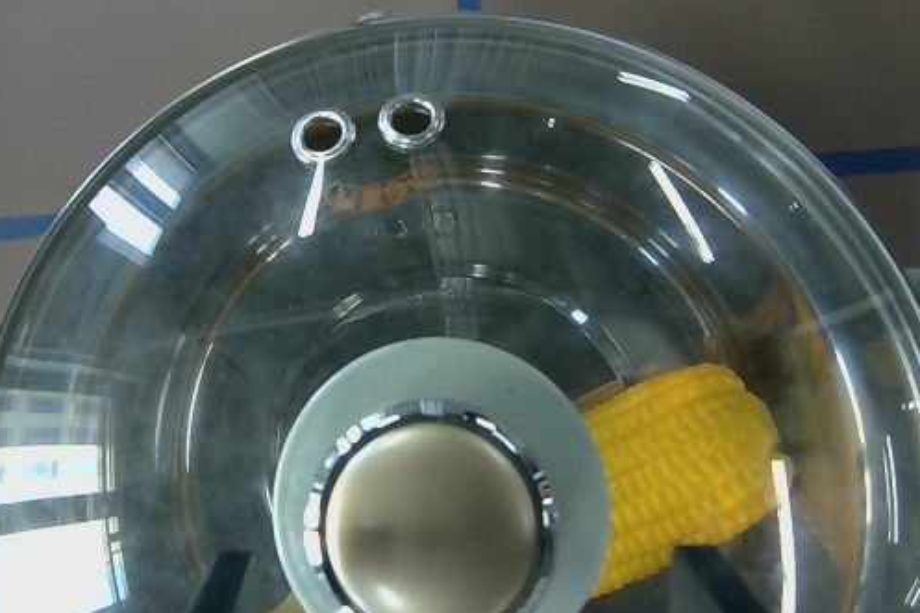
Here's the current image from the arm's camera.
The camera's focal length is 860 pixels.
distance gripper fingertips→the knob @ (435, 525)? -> Estimated at 1.8 cm.
